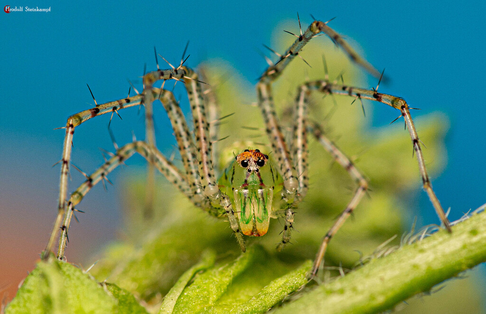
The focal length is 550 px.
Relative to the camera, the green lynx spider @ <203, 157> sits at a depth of 3.2cm.
